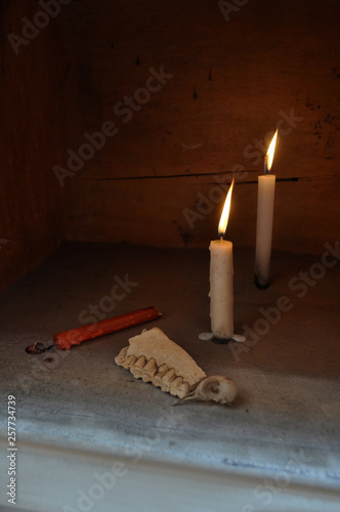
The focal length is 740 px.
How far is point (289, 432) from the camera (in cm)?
46.1
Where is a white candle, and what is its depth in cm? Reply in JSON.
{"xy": [221, 280], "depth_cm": 54.6}
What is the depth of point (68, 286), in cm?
68.4
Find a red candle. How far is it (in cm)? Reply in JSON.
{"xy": [103, 328], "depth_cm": 58.0}
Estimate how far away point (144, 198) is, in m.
0.789
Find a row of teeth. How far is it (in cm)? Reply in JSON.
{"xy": [157, 375], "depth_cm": 51.0}
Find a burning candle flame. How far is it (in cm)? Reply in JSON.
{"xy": [225, 212], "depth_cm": 54.6}
